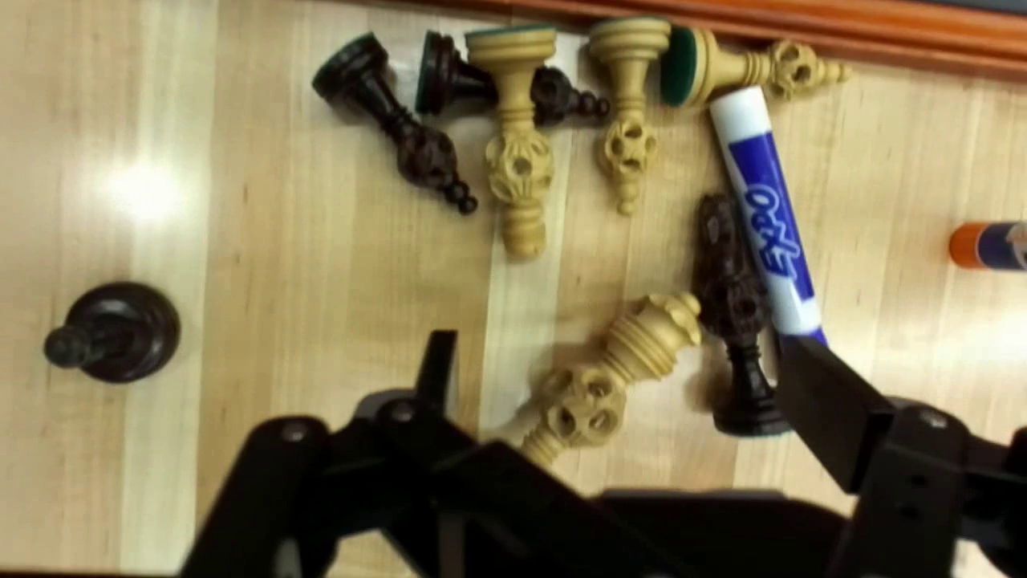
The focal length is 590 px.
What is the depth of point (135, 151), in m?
0.210
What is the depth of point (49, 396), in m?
0.214
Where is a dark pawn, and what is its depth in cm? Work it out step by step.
Pixel: (129, 334)
Endpoints: (99, 379), (132, 281)
Apparent span = sqrt((132 - 99)**2 + (379 - 281)**2) = 103 px
Physical span ~ 3.5 cm
Depth = focal length * physical span / apparent span = 590 * 3.5 / 103 = 20.0 cm
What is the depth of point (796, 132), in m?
0.229
